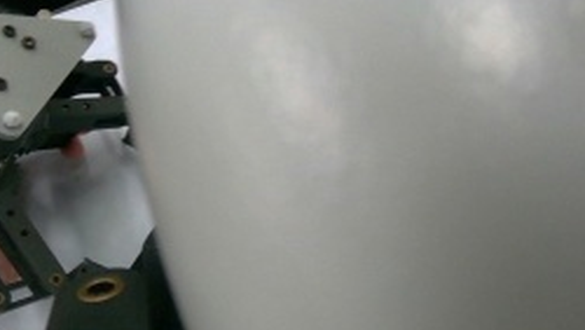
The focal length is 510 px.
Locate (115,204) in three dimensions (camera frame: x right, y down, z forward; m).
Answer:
(-0.101, 0.023, 0.300)

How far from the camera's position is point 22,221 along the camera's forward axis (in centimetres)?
22.9

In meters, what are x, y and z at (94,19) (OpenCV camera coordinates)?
(-0.148, -0.109, 0.394)

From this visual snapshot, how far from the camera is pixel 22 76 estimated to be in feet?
0.637

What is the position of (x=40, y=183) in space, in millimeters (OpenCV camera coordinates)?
(-149, 11, 315)

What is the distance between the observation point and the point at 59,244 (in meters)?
0.289

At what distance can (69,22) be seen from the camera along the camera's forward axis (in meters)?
0.211

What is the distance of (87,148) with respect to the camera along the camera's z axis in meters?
0.327

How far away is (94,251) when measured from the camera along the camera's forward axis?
0.285 m

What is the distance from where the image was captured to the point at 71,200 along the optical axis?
30.6 centimetres

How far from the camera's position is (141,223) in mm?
291

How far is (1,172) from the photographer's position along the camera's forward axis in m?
0.225
